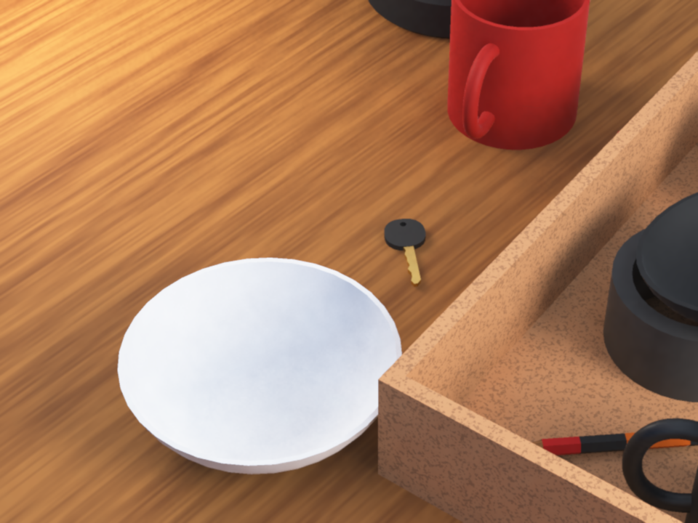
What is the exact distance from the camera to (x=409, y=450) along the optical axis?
0.770 metres

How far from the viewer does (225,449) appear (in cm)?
80.9

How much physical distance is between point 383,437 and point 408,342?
4.15 inches

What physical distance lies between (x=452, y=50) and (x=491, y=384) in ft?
0.830

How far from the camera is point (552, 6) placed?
101.4 cm

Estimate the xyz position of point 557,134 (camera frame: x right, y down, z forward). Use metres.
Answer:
(0.139, -0.085, 1.003)

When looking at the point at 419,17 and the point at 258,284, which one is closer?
the point at 258,284

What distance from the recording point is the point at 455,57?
38.74 inches

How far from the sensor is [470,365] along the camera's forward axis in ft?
2.689

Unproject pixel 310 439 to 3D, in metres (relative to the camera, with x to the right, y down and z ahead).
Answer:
(-0.021, 0.096, 0.814)

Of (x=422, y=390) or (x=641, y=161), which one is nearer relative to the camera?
(x=422, y=390)

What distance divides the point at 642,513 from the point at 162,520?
0.821ft

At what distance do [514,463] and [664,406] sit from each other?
146 millimetres

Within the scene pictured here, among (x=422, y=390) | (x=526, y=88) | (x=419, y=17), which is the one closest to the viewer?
(x=422, y=390)

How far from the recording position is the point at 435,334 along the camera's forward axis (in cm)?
77.2

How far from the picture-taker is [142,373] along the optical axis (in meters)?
0.822

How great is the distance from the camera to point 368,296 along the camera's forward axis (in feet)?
2.754
